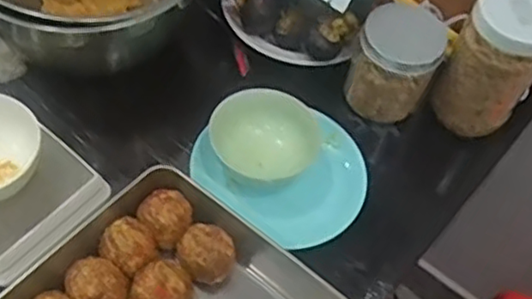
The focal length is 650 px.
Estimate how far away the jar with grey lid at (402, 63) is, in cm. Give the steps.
Opposite edges: (416, 5), (376, 124)
True size ≈ 13.4 cm
Size in pixels = √((416 − 376)² + (124 − 5)²) = 126 px
Depth = focal length × true size ÷ size in pixels = 650 × 13.4 ÷ 126 = 69.1 cm
